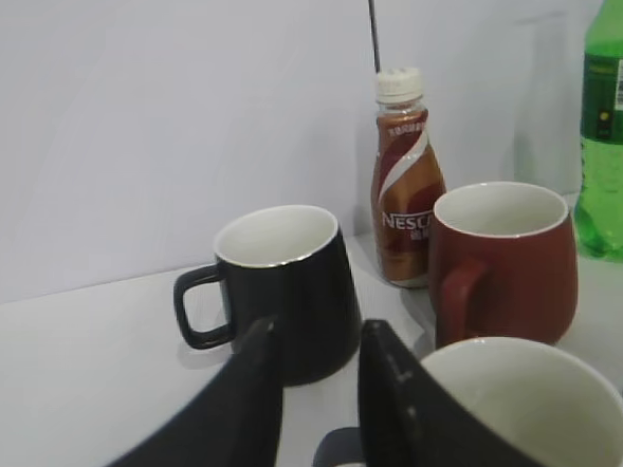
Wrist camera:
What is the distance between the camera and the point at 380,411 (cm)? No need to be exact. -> About 9 centimeters.
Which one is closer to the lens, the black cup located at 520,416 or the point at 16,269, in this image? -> The black cup located at 520,416, it seems.
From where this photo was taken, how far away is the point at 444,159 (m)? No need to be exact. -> It's about 0.48 meters away.
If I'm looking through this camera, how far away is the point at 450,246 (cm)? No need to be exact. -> Its depth is about 31 centimeters.
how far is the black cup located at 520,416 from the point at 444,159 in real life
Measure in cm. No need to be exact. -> Estimated: 31 centimeters.
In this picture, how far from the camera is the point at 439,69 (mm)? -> Around 443 millimeters.
